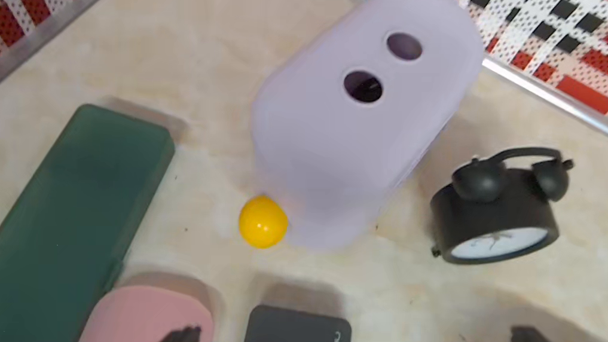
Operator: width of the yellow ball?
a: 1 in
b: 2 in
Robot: a
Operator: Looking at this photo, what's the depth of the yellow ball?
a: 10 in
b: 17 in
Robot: a
